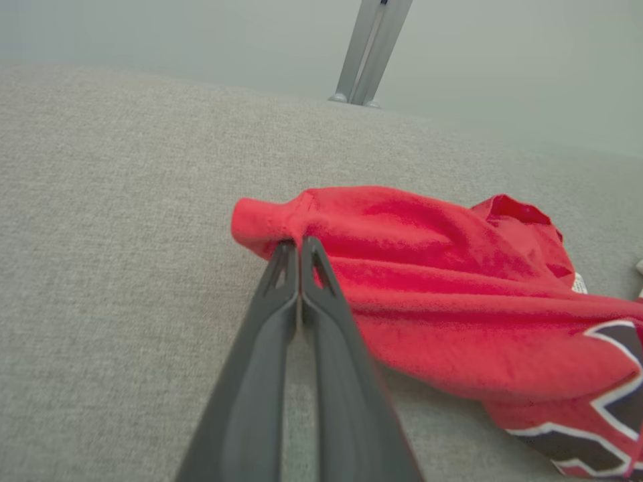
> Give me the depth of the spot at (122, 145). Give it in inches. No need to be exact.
8
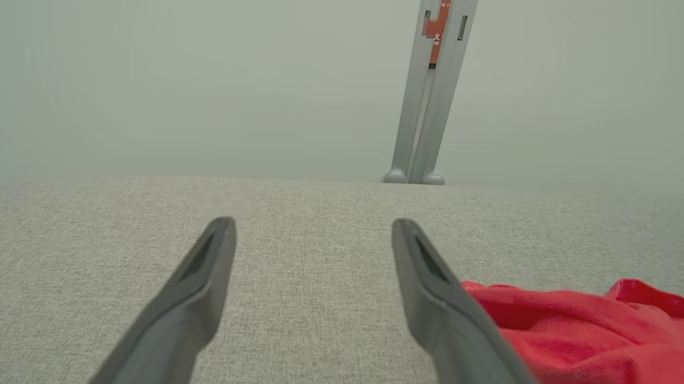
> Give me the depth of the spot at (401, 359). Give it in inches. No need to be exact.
8
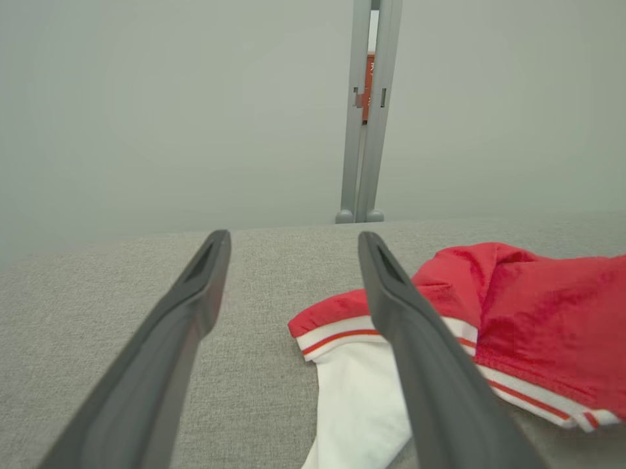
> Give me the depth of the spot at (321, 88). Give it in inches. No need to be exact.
23
